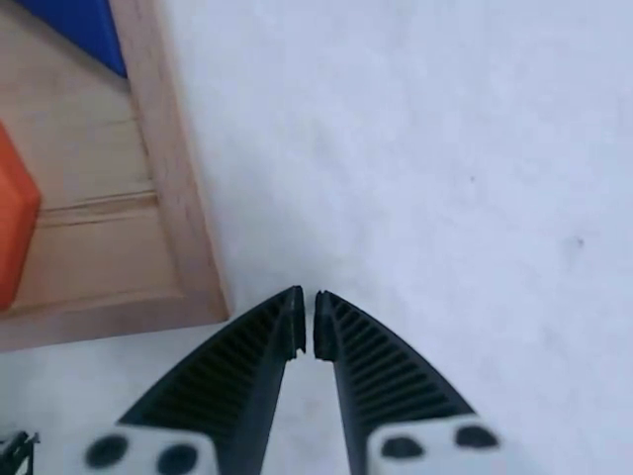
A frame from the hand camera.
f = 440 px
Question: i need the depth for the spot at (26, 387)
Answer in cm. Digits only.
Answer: 13.6

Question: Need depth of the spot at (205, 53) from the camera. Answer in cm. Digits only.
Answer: 10.6

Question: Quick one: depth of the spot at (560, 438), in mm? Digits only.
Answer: 142

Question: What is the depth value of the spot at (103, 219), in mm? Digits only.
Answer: 118

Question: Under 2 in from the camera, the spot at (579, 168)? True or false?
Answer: False

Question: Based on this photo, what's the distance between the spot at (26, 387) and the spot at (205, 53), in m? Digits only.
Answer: 0.113

